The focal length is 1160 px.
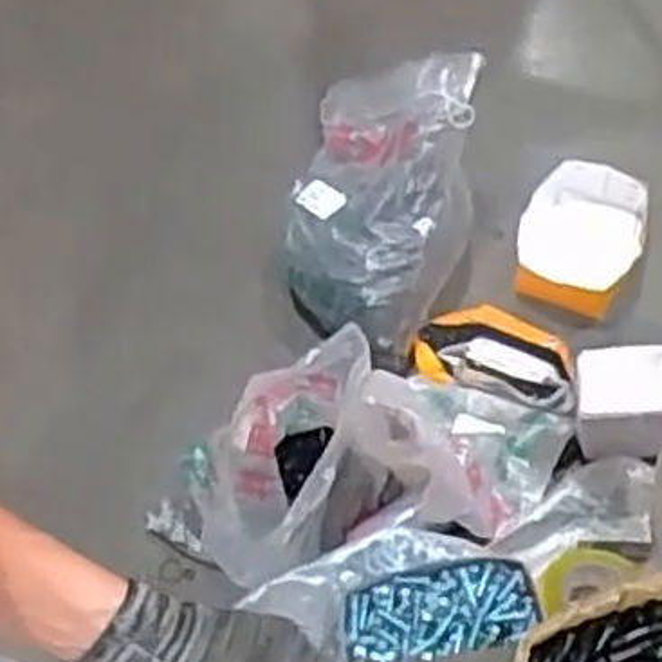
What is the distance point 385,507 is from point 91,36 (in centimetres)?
86.8

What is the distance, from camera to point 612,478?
1312 mm

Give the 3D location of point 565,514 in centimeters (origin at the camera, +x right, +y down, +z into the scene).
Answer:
(27.2, 21.3, 132.3)

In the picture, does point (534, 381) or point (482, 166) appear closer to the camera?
point (534, 381)

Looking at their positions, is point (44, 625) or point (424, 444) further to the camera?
point (424, 444)

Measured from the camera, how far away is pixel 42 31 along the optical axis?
178.4 centimetres

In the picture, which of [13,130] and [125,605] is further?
[13,130]

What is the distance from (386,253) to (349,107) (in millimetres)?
266

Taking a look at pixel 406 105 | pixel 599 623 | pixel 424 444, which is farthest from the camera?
pixel 406 105

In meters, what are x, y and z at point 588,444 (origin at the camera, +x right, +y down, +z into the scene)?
(0.310, 0.136, 1.375)

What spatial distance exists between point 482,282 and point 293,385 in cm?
35.5

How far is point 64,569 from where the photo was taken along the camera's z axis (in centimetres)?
53.1

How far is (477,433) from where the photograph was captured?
4.523 ft

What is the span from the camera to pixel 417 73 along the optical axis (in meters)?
1.466

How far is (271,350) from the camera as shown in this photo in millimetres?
1557

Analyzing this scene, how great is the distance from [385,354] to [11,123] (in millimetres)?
694

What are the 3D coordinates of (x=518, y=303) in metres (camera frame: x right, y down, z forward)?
(0.245, -0.035, 1.509)

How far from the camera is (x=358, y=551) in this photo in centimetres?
110.6

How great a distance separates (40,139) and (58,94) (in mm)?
73

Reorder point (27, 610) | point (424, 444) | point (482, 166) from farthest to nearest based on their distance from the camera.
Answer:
1. point (482, 166)
2. point (424, 444)
3. point (27, 610)

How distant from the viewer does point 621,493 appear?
1305 mm

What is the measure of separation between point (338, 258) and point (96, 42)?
1.984 feet

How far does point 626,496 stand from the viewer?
130.1 centimetres
